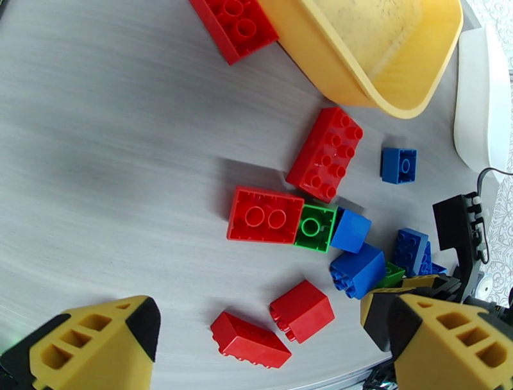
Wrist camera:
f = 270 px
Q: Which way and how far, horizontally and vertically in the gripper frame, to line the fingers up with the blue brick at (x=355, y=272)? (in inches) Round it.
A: 3 inches to the right, 3 inches down.
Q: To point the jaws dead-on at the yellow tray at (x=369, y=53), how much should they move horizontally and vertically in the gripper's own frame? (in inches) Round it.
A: 4 inches to the right, 4 inches up.
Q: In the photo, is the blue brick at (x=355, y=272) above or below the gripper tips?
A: Above.
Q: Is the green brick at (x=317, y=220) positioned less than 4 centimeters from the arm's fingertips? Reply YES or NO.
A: NO.
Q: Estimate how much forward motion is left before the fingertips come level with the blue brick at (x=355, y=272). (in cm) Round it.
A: 10 centimeters.
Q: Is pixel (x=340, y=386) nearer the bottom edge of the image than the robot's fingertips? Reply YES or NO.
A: YES.
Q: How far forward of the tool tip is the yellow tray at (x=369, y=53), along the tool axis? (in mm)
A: 181 millimeters.
